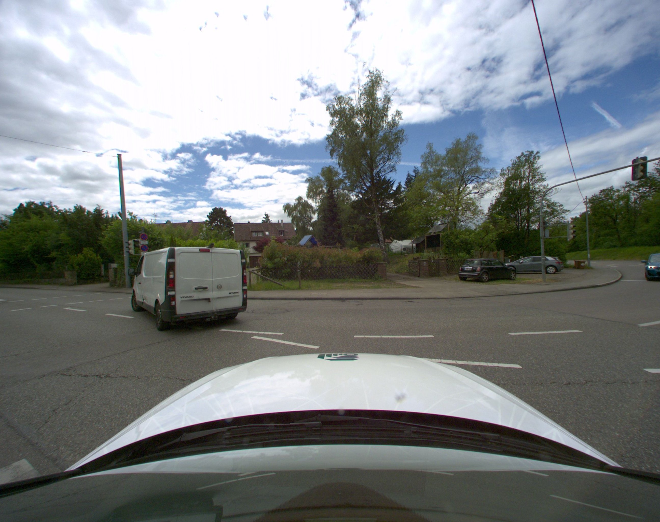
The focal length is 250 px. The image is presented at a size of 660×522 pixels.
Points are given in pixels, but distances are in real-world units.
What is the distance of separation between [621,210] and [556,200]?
5312 cm

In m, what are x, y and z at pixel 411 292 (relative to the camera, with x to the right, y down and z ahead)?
(3.39, 1.45, 10.93)

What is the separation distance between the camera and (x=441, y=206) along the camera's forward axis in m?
29.3

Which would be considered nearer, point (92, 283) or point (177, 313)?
point (177, 313)

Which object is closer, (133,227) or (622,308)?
(622,308)

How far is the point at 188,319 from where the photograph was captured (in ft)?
17.1

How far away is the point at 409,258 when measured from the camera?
74.3 ft

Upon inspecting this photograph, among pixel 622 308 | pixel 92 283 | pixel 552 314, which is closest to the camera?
pixel 552 314

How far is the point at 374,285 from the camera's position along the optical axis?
550 inches

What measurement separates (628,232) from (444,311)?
98186 millimetres

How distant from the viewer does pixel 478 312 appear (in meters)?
6.99

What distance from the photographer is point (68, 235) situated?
21623mm

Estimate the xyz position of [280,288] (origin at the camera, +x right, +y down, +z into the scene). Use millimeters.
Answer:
(-2820, 1489, 12772)

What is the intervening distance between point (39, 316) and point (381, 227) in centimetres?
2081

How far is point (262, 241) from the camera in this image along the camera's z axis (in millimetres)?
52908

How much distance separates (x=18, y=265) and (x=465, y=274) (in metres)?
44.4

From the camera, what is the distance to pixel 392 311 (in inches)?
296

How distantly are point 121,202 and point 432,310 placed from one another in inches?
756

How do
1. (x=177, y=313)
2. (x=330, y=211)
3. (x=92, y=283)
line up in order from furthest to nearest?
(x=330, y=211) → (x=92, y=283) → (x=177, y=313)

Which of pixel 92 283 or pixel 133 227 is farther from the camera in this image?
pixel 92 283

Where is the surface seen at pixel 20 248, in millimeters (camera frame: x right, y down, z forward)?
(-29959, -1074, 23578)

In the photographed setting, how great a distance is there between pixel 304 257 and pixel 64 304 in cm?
1093

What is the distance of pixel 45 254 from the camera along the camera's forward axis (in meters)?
23.6
